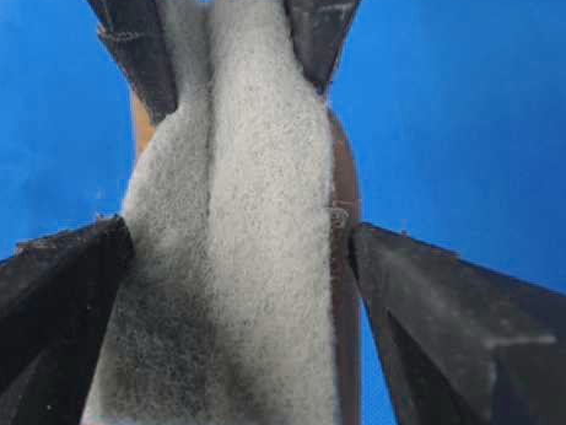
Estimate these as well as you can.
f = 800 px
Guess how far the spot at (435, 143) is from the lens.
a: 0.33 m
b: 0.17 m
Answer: a
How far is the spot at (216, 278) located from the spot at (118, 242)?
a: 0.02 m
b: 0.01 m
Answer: a
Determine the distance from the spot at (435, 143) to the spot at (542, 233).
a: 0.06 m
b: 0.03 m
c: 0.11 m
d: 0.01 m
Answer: a
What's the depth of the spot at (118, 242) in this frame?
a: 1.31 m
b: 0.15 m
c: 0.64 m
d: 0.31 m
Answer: b
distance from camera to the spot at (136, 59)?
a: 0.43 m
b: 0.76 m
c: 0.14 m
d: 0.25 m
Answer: c
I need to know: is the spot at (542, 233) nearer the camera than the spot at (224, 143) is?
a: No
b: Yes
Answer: a
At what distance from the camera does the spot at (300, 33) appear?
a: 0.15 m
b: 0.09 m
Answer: a
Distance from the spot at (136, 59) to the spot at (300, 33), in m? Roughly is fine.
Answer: 0.03 m.
